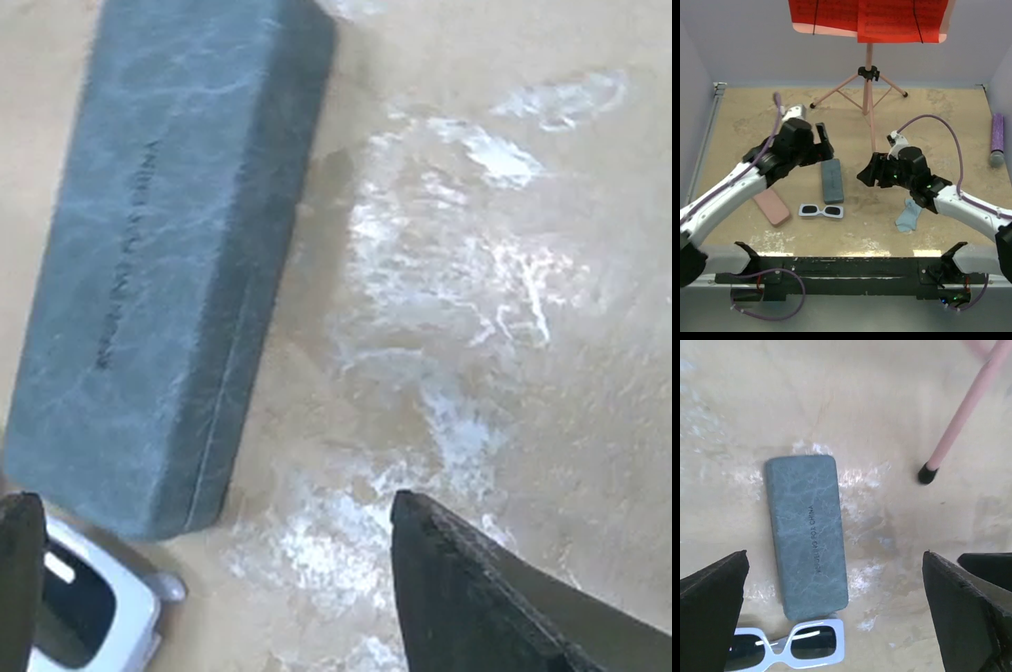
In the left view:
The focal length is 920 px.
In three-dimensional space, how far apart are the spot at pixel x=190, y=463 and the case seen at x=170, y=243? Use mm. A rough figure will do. I'd say 63mm.
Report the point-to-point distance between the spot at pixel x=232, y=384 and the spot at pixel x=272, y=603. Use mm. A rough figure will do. Around 66mm.
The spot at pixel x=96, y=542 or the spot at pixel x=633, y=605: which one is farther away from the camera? Looks like the spot at pixel x=96, y=542.
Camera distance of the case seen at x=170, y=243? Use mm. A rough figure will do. Its depth is about 253mm.
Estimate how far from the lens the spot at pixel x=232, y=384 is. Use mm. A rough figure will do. About 265mm from the camera.
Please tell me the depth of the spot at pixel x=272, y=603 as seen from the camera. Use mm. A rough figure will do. 266mm, roughly.
